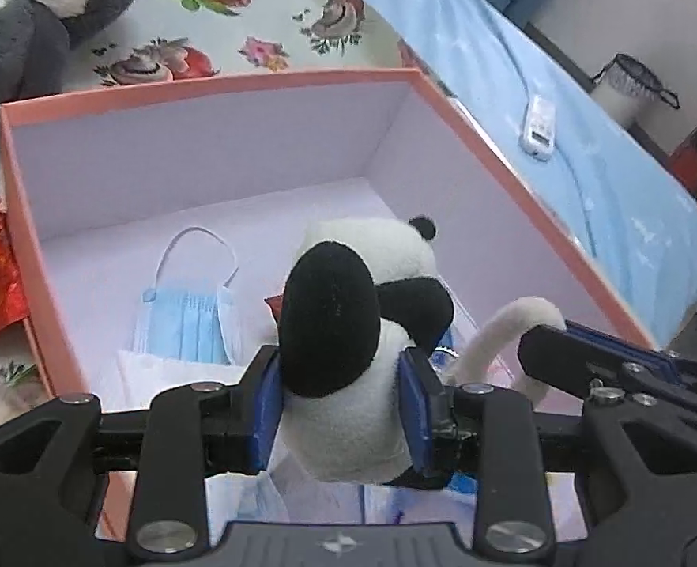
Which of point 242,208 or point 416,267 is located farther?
point 242,208

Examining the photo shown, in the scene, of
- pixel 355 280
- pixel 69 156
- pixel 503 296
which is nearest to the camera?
pixel 355 280

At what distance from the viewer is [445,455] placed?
0.105m

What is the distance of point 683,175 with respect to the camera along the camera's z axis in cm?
160.2

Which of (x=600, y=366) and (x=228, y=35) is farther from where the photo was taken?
(x=228, y=35)

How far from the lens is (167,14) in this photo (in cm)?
55.5

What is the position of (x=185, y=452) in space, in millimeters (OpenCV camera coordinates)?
(-24, 25, 83)

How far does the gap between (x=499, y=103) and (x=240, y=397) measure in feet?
2.214

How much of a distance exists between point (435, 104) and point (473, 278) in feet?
0.447

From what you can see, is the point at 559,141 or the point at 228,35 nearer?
the point at 228,35

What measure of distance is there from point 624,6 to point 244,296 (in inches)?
89.93

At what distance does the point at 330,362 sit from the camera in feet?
0.465

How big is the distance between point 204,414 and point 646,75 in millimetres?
2347

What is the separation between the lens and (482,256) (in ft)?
1.437

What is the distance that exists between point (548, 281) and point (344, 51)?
0.364 meters

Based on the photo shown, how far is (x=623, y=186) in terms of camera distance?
2.318 feet

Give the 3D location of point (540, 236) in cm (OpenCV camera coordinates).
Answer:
(13.2, -3.1, 39.1)

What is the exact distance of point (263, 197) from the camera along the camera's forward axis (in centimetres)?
45.7

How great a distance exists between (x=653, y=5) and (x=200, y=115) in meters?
2.257

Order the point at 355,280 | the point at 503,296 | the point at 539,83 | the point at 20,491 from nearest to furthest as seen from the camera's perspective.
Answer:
the point at 20,491 → the point at 355,280 → the point at 503,296 → the point at 539,83

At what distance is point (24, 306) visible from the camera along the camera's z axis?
0.293m

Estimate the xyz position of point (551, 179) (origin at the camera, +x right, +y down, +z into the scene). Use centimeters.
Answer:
(23.2, -11.6, 64.1)

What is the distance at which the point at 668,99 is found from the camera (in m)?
1.939
